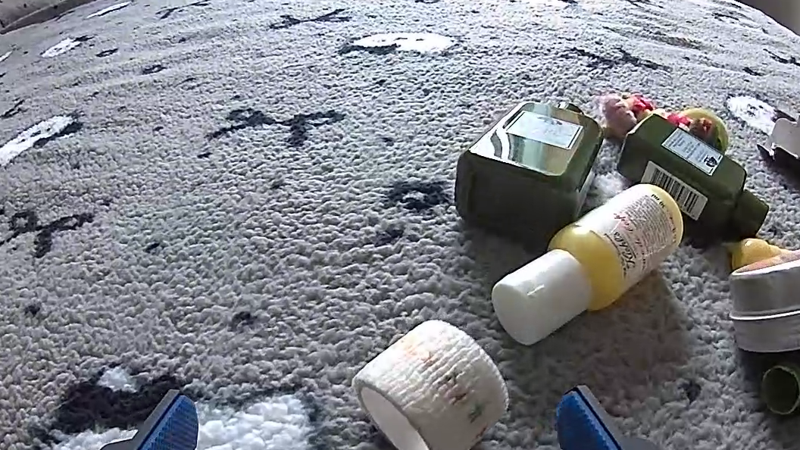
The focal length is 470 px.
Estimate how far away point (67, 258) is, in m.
0.184
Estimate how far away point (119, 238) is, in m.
0.193
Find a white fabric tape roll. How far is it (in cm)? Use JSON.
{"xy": [433, 393], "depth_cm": 10.2}
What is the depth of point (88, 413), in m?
0.128
